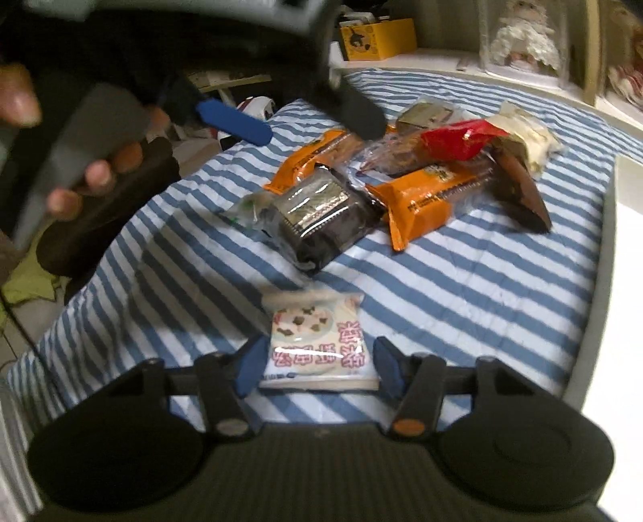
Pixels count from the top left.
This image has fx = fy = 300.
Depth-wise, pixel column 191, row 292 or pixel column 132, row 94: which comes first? pixel column 132, row 94
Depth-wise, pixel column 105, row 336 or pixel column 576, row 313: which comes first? pixel column 576, row 313
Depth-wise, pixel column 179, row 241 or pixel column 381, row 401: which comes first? pixel column 381, row 401
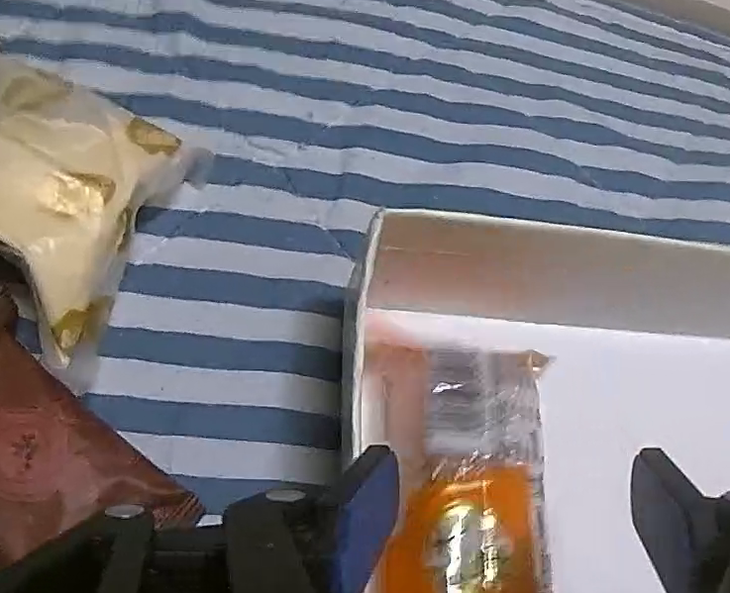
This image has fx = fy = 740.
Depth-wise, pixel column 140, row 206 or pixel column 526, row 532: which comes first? pixel column 526, row 532
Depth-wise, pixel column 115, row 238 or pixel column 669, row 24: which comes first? pixel column 115, row 238
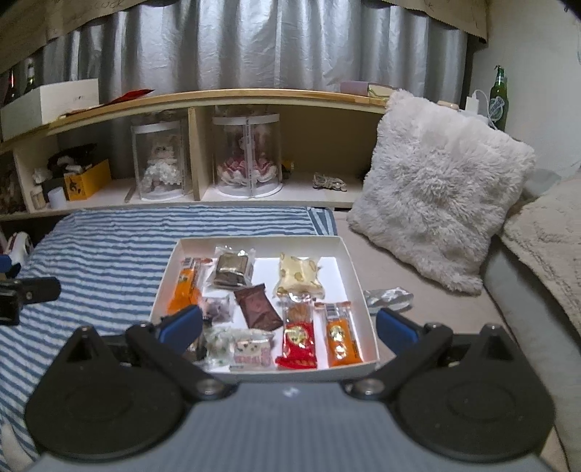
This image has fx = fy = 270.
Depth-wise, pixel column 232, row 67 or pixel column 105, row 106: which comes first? pixel column 105, row 106
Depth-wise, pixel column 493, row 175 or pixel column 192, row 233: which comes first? pixel column 493, row 175
